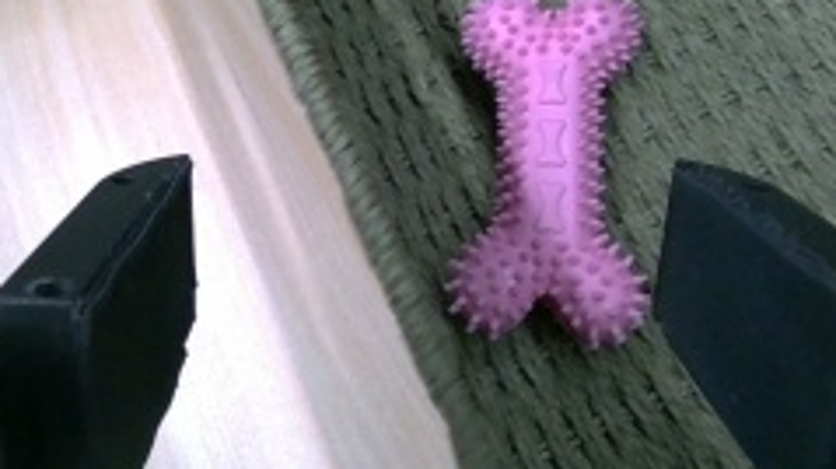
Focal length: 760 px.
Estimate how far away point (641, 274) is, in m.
0.222
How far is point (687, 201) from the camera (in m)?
0.095
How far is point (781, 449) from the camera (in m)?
0.076
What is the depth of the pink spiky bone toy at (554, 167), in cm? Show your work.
Actual span: about 9.7 cm
Opposite edges: (547, 300), (563, 0)
Apparent span = sqrt((563 - 547)^2 + (300 - 0)^2) = 300 px
Depth = focal length * actual span / apparent span = 760 * 9.7 / 300 = 24.6 cm
